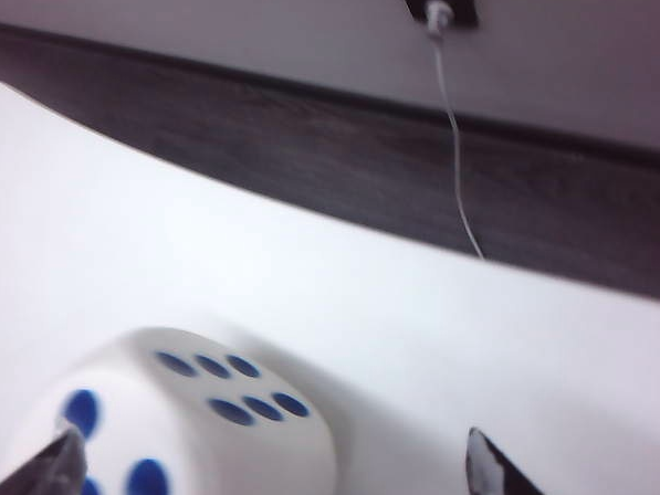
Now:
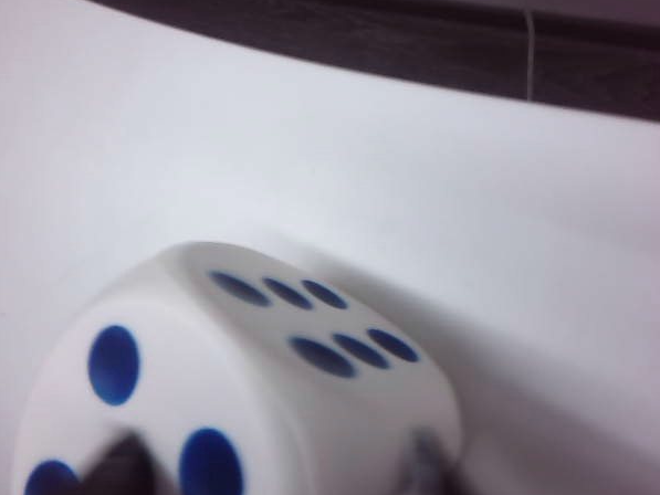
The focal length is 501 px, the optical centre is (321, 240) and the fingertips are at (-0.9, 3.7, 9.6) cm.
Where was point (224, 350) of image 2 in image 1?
[160, 408]
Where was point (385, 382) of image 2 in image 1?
[278, 430]
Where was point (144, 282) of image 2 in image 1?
[105, 359]
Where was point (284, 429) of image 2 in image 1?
[200, 460]
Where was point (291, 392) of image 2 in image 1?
[209, 435]
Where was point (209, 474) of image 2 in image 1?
[146, 488]
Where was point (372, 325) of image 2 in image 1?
[276, 390]
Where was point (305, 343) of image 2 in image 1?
[220, 402]
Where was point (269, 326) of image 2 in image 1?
[193, 391]
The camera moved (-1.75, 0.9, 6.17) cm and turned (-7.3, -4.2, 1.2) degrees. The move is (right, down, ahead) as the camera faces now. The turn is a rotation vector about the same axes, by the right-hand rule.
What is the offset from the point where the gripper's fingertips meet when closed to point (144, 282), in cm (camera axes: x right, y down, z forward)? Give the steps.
Match in image 1: (105, 359)
Lens distortion: small, but the point shifts too little to triangulate reliably
Depth by eye ~ 10.7 cm
Right of the camera = (x - centre x) * depth / focal length = (144 - 321) * 10.7 / 501 = -3.8 cm
Down from the camera = (y - centre y) * depth / focal length = (282 - 240) * 10.7 / 501 = 0.9 cm
Offset = (right, down, depth) - fingertips = (-3.8, 0.9, 10.7) - (-0.9, 3.7, 9.6) = (-2.9, -2.8, 1.1) cm
Between the fingers? no
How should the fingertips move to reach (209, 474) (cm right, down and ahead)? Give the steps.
Match in image 1: (146, 488)
Lens distortion: small
Corrected for the turn = (146, 488) rotated by (7.3, 4.2, -1.2) degrees = (198, 411)
Disparity in y = 411 - 474 = -63 px
Pixels from centre = 411 - 240 = 171 px
Depth = (focal length * move down - pixels from centre * move ahead) / disparity = (501 * 0.9 - 171 * 6.17) / (-63) = (450.9 - 1055.07) / (-63) = -604.17 / (-63) = 9.6 cm
Right of the camera = (x - centre x) * depth / focal length = (209 - 321) * 9.6 / 501 = -2.1 cm
Down from the camera = (y - centre y) * depth / focal length = (474 - 240) * 9.6 / 501 = 4.5 cm
Offset = (right, down, depth) - fingertips = (-2.1, 4.5, 9.6) - (-0.9, 3.7, 9.6) = (-1.2, 0.8, 0.0) cm
Between the fingers? yes
